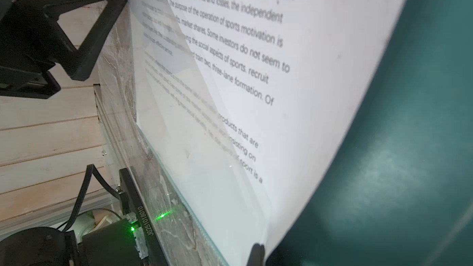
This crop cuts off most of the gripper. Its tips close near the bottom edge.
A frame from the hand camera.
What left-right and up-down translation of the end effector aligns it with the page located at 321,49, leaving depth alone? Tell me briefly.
I'd say 0.016 metres right and 0.078 metres up.
